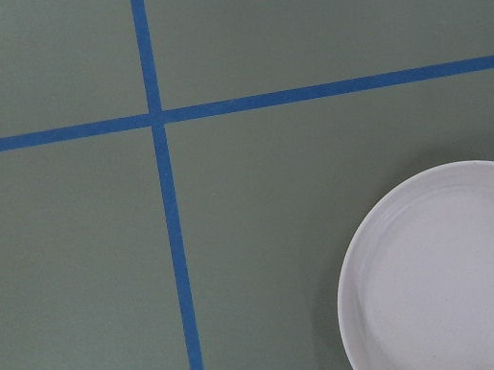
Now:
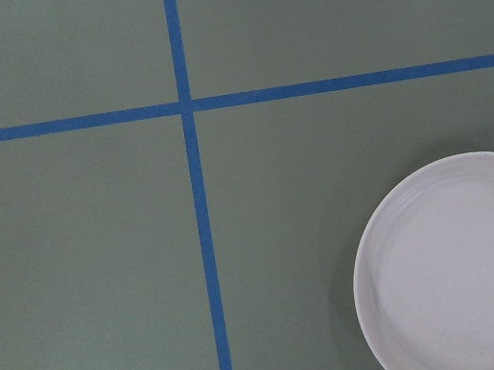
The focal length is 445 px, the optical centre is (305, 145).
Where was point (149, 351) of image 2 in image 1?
out of view
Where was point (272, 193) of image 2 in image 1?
[250, 208]
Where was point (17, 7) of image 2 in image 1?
out of view
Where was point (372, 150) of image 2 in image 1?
[356, 160]
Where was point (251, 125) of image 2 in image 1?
[227, 136]
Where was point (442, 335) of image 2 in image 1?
[434, 357]
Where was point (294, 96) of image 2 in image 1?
[272, 105]
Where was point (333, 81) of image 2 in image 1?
[313, 89]
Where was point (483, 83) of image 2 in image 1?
[471, 88]
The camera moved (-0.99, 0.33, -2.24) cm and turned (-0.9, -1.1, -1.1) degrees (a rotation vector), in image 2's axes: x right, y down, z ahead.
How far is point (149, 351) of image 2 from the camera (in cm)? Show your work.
Match in image 1: out of view, so can't triangulate
Estimated depth ≈ 37.1 cm
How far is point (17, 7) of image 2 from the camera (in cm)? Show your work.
Match in image 1: out of view, so can't triangulate
Estimated depth ≈ 37.9 cm
